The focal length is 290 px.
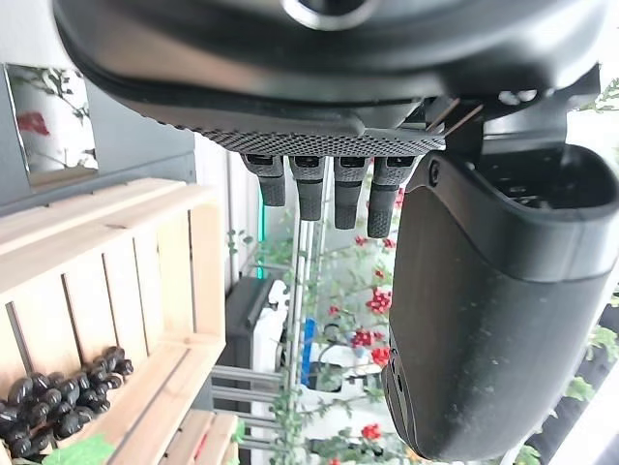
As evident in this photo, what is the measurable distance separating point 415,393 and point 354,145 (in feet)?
0.24

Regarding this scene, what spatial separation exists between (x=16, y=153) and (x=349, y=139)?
41.7 centimetres

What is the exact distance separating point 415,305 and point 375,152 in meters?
0.05

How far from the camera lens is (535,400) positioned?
0.218 feet

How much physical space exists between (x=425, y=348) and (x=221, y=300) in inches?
21.83

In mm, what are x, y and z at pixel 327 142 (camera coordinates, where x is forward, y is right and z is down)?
(82, 1, -28)

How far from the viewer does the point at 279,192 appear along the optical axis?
16.1 cm

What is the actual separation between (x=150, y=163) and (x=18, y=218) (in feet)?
0.82

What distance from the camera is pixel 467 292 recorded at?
0.06m

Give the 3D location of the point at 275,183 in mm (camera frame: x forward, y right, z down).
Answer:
(150, -25, -30)

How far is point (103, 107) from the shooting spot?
0.42m

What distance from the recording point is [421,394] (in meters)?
0.08

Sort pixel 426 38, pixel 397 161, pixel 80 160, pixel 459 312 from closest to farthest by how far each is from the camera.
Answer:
1. pixel 426 38
2. pixel 459 312
3. pixel 397 161
4. pixel 80 160

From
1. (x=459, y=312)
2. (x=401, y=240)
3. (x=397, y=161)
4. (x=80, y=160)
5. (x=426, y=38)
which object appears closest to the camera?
(x=426, y=38)

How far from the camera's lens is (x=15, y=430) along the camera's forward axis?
0.29m

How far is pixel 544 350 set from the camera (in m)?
0.06

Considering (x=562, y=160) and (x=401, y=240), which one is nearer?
(x=562, y=160)

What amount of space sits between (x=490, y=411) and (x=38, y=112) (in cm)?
48.8

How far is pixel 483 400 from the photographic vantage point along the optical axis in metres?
0.07

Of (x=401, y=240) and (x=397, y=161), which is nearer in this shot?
(x=401, y=240)

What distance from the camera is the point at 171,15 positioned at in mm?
42

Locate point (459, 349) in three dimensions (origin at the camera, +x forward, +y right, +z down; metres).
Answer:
(0.065, 0.030, 0.023)

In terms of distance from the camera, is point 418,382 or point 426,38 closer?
point 426,38
